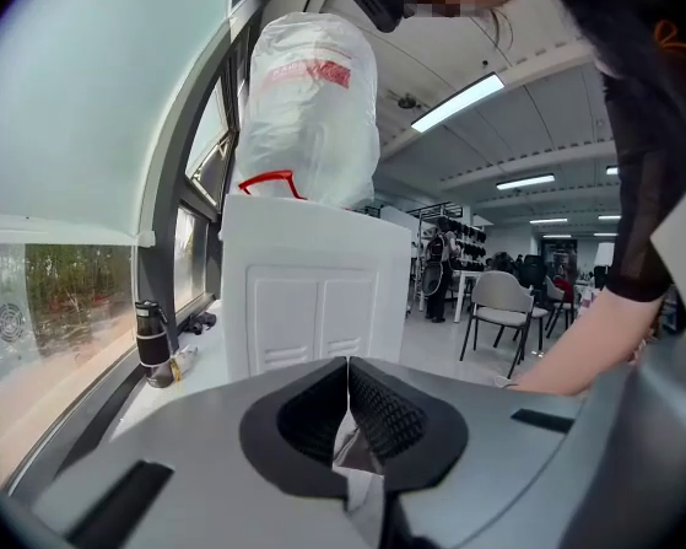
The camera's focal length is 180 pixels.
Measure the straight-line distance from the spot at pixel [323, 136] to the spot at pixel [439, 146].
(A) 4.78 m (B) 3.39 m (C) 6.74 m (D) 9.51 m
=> B
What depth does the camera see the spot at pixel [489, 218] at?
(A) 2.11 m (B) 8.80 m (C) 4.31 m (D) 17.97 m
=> C
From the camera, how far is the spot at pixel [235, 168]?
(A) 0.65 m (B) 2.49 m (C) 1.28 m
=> C
